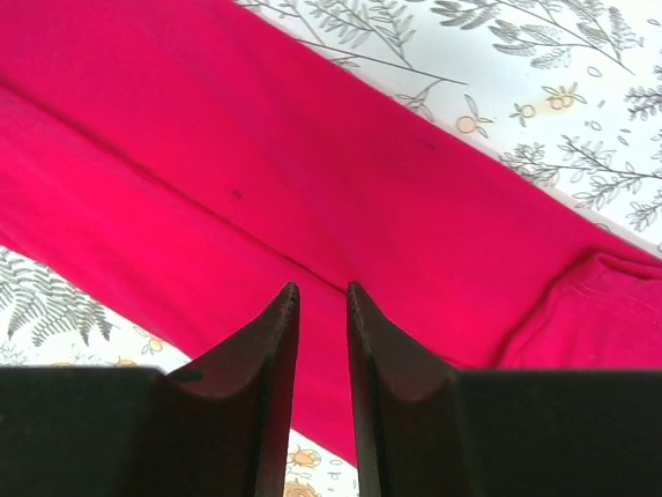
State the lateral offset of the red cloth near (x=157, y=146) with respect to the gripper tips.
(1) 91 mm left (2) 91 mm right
(1)
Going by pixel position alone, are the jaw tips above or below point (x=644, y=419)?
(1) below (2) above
(2)
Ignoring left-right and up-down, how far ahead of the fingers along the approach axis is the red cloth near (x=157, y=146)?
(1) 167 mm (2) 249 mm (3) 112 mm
(3)
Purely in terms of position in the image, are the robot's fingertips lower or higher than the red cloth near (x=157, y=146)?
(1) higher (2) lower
(2)
